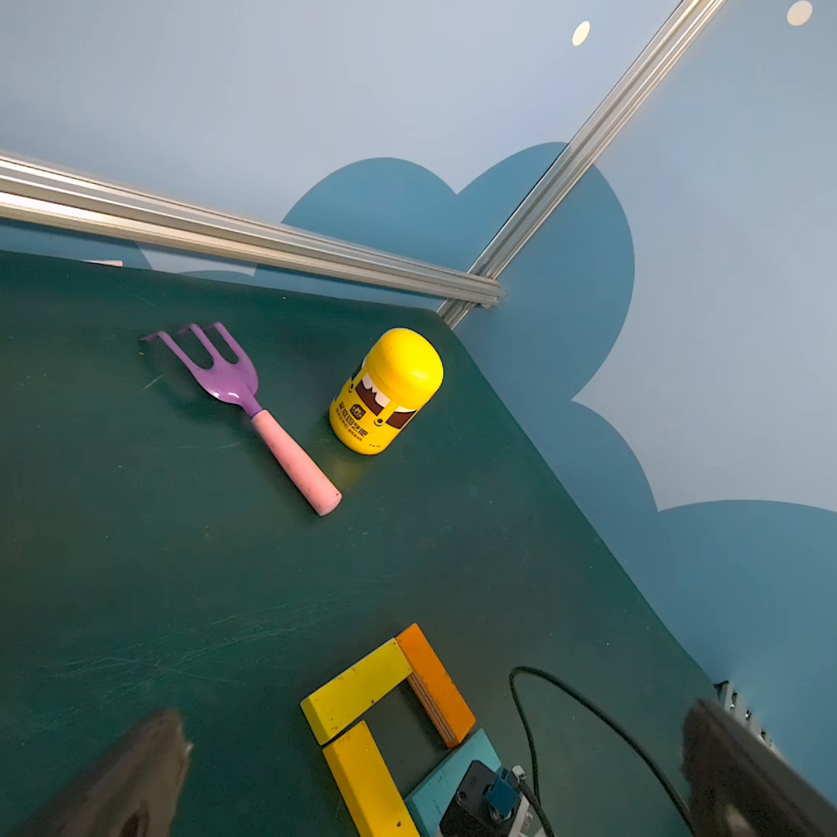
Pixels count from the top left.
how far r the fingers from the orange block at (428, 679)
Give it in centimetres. ~32.1 cm
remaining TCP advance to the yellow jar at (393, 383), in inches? ~13.7 in
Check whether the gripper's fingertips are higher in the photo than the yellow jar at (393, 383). no
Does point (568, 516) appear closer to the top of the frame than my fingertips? yes
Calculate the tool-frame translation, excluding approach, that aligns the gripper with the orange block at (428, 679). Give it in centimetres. left: 0.3 cm / down: 25.3 cm
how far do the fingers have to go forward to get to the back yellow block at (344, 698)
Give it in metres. ~0.158 m
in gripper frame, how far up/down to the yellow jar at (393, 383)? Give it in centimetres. down: 8.8 cm
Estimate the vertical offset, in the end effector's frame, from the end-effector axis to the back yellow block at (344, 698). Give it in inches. down: 8.6 in
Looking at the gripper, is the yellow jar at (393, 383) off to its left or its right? left
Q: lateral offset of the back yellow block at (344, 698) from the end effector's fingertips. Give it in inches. left: 2.3 in
